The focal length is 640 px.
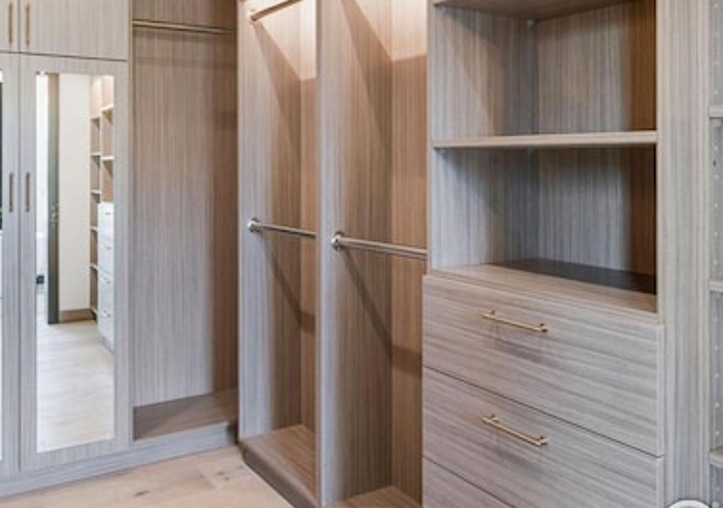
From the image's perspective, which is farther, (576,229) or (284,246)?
(284,246)

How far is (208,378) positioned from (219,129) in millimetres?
1312

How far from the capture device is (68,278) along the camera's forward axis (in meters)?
2.59

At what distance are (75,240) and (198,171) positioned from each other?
2.64 feet

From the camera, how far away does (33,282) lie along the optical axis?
2474mm

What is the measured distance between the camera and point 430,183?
184cm

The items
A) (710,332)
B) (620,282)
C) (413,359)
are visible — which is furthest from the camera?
(413,359)

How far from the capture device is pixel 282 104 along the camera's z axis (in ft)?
9.37

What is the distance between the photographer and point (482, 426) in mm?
1728

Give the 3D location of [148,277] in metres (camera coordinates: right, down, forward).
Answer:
(-1.07, 0.11, 3.11)

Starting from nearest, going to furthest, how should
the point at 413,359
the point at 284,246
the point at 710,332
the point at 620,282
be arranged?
the point at 710,332 → the point at 620,282 → the point at 413,359 → the point at 284,246

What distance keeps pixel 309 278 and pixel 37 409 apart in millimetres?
1292

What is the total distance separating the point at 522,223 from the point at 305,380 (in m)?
1.50

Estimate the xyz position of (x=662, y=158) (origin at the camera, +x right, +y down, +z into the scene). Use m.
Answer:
(0.59, -0.20, 1.35)

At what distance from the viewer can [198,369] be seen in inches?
131

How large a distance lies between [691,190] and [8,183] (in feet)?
7.46

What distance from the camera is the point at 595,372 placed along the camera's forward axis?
1.46 m

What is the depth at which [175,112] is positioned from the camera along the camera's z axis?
3.09 metres

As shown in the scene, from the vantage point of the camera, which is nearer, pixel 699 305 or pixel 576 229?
pixel 699 305

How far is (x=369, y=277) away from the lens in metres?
2.47

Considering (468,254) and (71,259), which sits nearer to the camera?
(468,254)

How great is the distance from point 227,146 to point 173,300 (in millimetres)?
838

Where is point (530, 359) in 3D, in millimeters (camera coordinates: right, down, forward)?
(382, 238, 1585)
